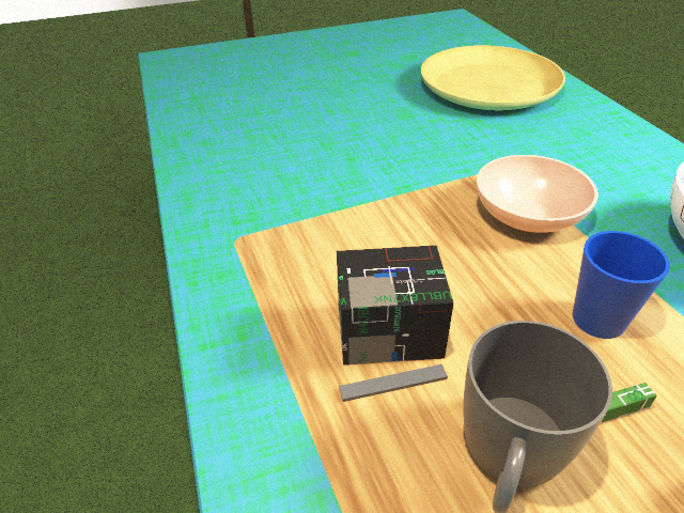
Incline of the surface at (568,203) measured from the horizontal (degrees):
39
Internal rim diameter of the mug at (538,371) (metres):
0.087
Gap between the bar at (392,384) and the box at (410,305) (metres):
0.008
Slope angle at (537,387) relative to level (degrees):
81
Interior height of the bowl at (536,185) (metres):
0.040
